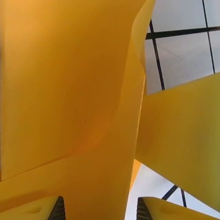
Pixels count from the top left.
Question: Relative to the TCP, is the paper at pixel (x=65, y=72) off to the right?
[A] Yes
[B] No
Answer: B

